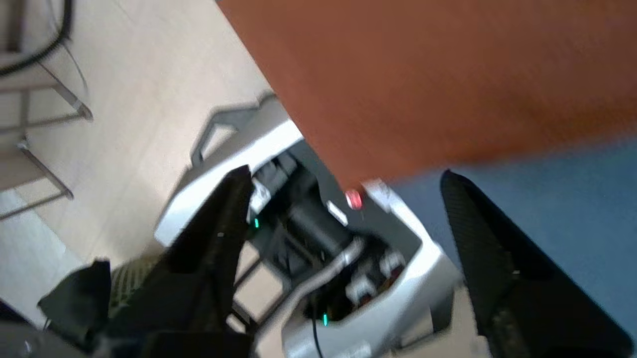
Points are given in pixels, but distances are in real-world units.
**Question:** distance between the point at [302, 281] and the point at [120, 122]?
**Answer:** ~93.2 cm

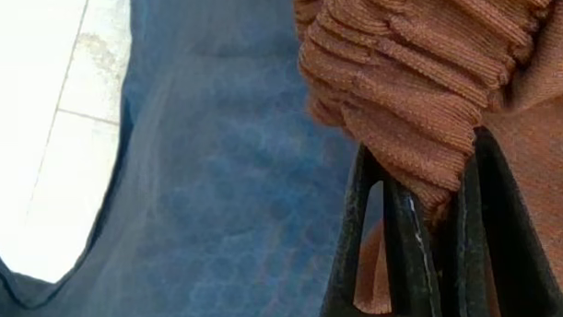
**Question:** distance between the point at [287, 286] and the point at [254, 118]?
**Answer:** ~4.8 cm

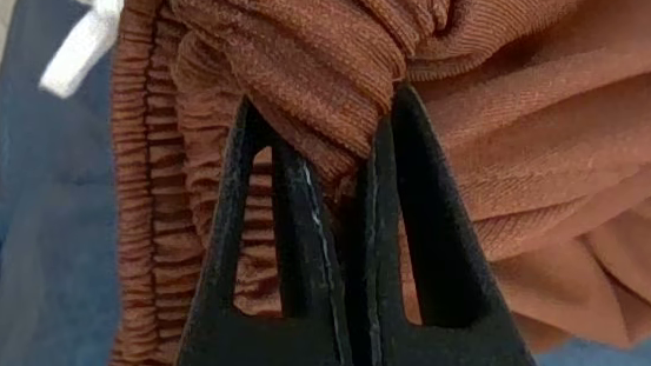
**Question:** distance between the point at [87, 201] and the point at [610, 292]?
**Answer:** ~21.0 cm

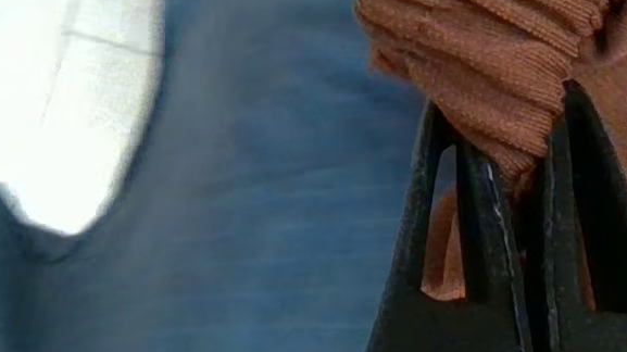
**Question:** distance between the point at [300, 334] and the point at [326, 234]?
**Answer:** ~2.4 cm

